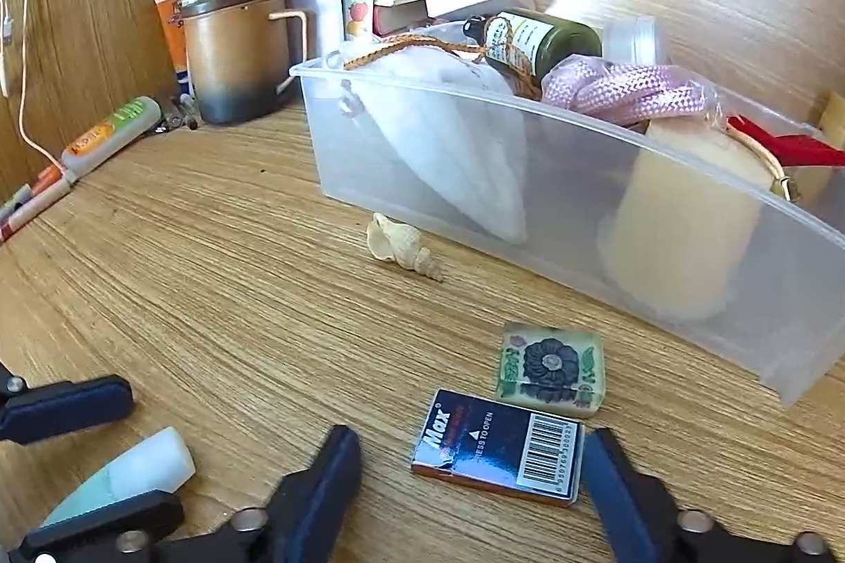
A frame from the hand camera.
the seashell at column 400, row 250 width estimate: 1.8 centimeters
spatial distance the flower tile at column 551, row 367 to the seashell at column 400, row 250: 7.9 centimeters
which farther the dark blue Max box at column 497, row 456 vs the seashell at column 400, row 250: The seashell
